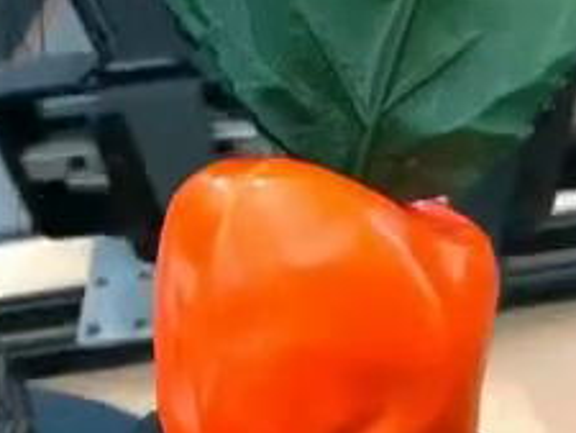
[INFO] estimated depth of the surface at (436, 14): 0.085 meters
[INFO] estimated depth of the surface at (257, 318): 0.077 meters
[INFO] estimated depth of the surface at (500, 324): 0.501 meters
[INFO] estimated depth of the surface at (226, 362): 0.079 meters
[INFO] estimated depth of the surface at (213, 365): 0.080 meters
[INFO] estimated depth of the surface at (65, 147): 0.226 meters
